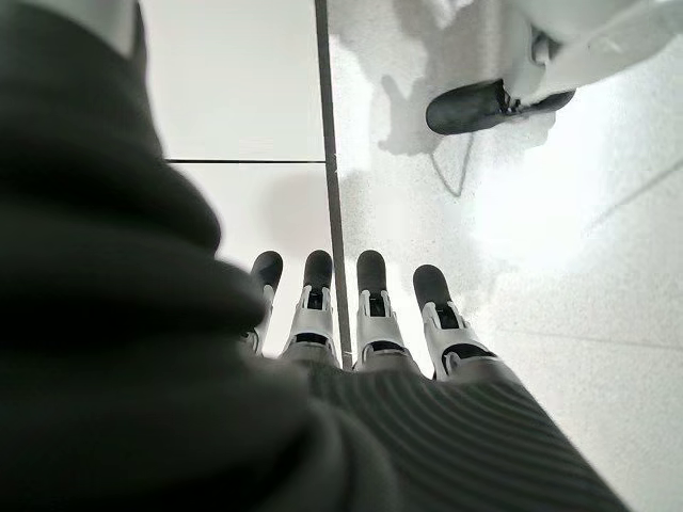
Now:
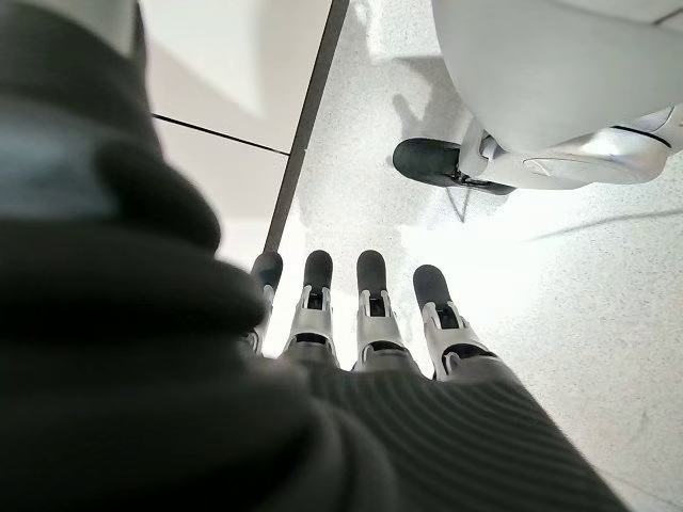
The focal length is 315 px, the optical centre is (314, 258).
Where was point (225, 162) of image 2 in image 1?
[272, 188]
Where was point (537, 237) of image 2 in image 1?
[624, 135]
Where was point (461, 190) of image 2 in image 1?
[515, 122]
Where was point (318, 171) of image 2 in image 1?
[355, 169]
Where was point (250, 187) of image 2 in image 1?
[300, 205]
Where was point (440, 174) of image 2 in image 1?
[485, 115]
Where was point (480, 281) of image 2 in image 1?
[579, 207]
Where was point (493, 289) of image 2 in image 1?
[598, 210]
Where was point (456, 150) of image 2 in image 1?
[495, 83]
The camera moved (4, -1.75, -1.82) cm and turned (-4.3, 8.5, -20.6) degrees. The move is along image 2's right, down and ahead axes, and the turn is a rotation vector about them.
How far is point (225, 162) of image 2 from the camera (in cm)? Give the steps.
Same point in image 1: (272, 188)
Lens distortion: small
With the camera's turn undone = (272, 188) rotated by (4.3, -8.5, 20.6) degrees = (256, 142)
Parallax in x = 256 - 225 = 31 px
Pixels from centre = 256 - 314 = -58 px
Depth = (focal length × move right - pixels from centre × move ahead) / parallax = (315 × 4 - (-58) × (-1.82)) / 31 = (1260 - 105.56) / 31 = 1154.44 / 31 = 37.2 cm
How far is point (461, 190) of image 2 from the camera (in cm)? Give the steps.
Same point in image 1: (515, 122)
Lens distortion: small
With the camera's turn undone = (515, 122) rotated by (4.3, -8.5, 20.6) degrees = (495, 175)
Parallax in x = 495 - 461 = 34 px
Pixels from centre = 495 - 314 = 181 px
Depth = (focal length × move right - pixels from centre × move ahead) / parallax = (315 × 4 - 181 × (-1.82)) / 34 = (1260 - (-329.42)) / 34 = 1589.42 / 34 = 46.7 cm
